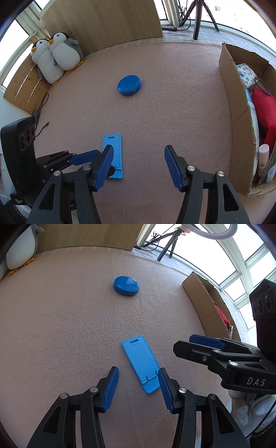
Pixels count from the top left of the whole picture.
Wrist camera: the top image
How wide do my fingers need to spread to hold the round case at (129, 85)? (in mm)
Best guess: 49 mm.
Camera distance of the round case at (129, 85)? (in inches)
I'd estimate 8.2 in.
